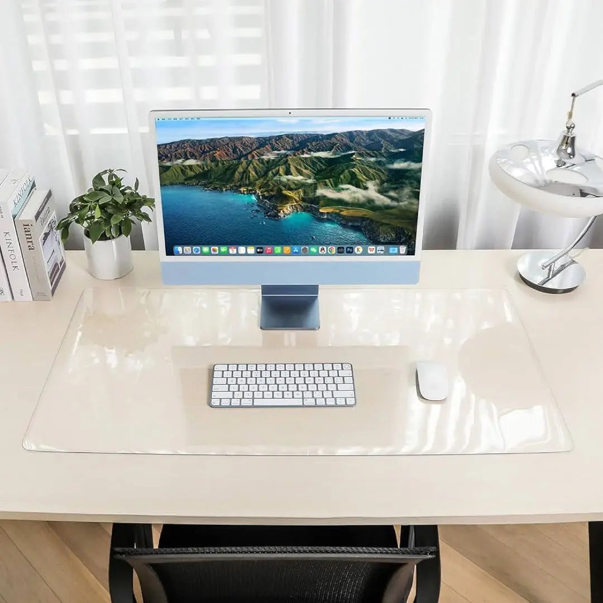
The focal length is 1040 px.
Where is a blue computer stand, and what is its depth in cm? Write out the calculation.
Pixel: (289, 307)
Edges: (260, 307), (317, 307)
Span in the image = 317 - 260 = 57 px
Physical span ≈ 12.5 cm
Depth = focal length * physical span / span in the image = 1040 * 12.5 / 57 = 228.1 cm
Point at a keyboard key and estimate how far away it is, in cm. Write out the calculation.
Pixel: (278, 402)
Edges: (253, 402), (301, 402)
Span in the image = 301 - 253 = 48 px
Physical span ≈ 9.4 cm
Depth = focal length * physical span / span in the image = 1040 * 9.4 / 48 = 203.7 cm
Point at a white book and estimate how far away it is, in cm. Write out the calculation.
Pixel: (41, 245)
Edges: (36, 190), (46, 300)
Span in the image = sqrt((46 - 36)^2 + (300 - 190)^2) = 110 px
Physical span ≈ 24.0 cm
Depth = focal length * physical span / span in the image = 1040 * 24.0 / 110 = 226.9 cm
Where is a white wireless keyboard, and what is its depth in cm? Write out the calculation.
Pixel: (283, 385)
Edges: (211, 386), (353, 384)
Span in the image = sqrt((353 - 211)^2 + (386 - 384)^2) = 142 px
Physical span ≈ 28.0 cm
Depth = focal length * physical span / span in the image = 1040 * 28.0 / 142 = 205.1 cm
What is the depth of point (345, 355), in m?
2.155
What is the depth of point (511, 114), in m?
2.504
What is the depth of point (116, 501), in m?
1.860
